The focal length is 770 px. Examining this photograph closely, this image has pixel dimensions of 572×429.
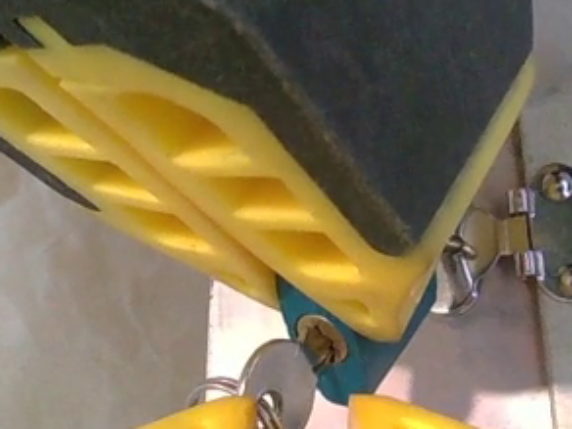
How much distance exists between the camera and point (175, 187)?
3.25 inches

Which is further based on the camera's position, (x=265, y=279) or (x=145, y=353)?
(x=145, y=353)

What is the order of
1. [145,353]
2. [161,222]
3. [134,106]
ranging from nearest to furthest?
[134,106], [161,222], [145,353]

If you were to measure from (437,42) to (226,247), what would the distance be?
1.49 inches

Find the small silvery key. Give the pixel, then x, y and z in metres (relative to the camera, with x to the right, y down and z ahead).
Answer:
[273,406], at (-0.002, 0.024, 0.099)

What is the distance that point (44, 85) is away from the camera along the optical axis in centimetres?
6.9

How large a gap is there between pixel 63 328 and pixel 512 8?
14.8cm

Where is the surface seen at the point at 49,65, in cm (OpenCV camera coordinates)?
(-2.0, -1.2, 6.4)

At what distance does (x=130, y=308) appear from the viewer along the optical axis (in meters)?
0.210

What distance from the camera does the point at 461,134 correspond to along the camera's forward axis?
0.076 metres

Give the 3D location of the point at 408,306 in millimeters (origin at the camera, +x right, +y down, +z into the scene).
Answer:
(14, 11, 91)

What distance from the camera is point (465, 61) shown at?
0.074 metres

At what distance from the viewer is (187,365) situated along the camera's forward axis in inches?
8.58

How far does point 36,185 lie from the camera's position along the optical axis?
0.652 feet

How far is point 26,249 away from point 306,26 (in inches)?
6.17

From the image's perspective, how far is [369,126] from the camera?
0.061 m

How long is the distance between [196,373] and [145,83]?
0.169 metres

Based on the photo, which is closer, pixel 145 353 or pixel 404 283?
pixel 404 283
